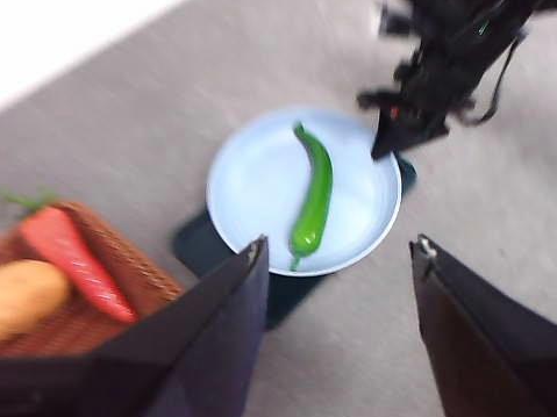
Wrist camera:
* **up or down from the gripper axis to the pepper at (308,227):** down
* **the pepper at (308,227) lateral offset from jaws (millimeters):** left 36
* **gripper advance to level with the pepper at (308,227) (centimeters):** 38.0
